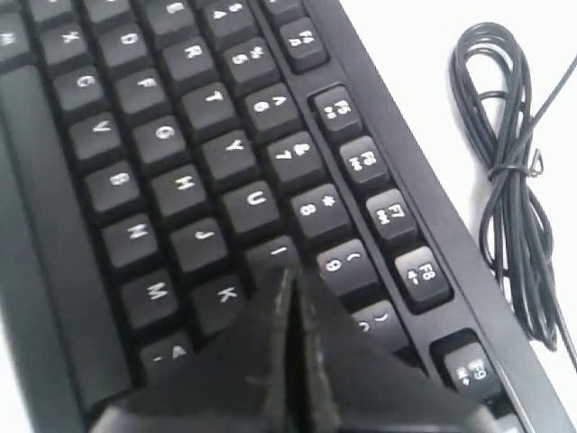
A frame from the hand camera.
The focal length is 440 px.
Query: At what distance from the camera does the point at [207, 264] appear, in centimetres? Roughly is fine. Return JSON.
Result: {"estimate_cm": 13}
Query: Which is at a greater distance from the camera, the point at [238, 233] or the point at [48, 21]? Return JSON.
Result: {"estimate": "point at [48, 21]"}
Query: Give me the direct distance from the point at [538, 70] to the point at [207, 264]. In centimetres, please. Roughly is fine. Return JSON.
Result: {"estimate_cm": 14}
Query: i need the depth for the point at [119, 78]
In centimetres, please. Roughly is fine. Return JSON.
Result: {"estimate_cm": 15}
